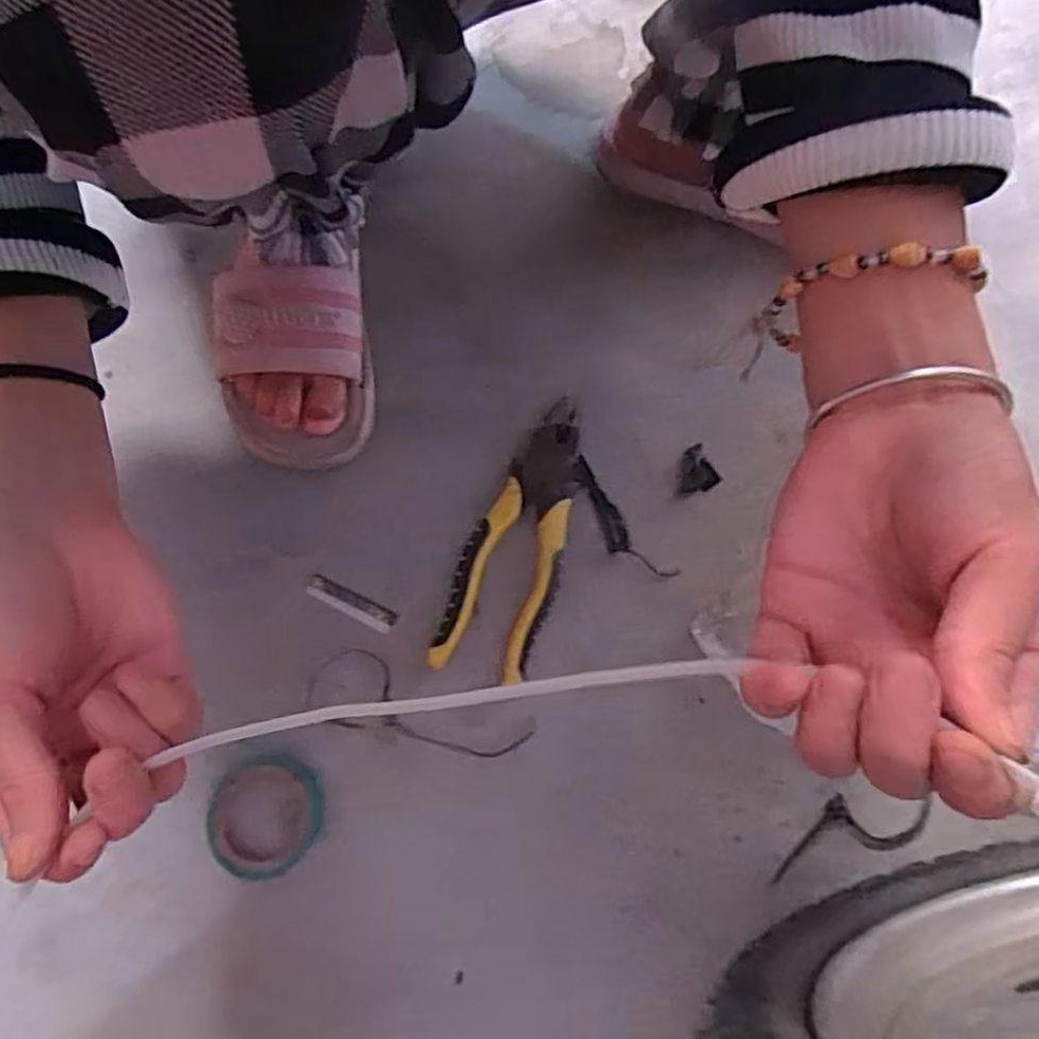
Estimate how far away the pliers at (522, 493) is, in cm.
45.5
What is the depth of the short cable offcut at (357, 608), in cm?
44.9
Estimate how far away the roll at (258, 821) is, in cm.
40.3
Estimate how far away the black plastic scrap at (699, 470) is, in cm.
48.3
